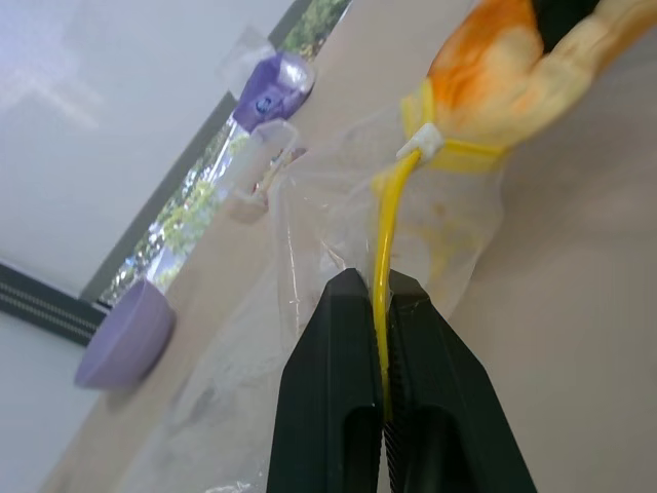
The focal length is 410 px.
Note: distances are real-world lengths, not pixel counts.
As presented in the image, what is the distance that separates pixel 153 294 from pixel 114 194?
399 millimetres

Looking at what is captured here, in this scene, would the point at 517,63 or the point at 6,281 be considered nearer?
the point at 517,63

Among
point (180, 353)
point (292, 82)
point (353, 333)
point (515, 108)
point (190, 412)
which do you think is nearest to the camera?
point (353, 333)

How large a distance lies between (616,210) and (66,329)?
805mm

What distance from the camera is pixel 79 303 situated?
2.335 ft

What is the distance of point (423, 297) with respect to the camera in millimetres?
78

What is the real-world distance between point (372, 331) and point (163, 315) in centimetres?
44.7

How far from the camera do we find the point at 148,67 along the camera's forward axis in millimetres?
766

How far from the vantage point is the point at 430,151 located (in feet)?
0.349

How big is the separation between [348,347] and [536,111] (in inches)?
3.73

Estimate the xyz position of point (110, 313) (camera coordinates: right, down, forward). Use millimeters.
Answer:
(-279, 83, 514)

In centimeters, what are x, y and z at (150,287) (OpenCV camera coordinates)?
(-20.4, 4.4, 46.3)

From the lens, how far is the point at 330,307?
2.95 inches

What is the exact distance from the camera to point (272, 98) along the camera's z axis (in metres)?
0.640

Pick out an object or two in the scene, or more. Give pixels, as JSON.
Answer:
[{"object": "crinkly bag", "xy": [307, 206]}]

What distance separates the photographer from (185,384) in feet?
1.248

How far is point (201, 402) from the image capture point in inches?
12.78

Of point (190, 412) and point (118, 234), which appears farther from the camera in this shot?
point (118, 234)
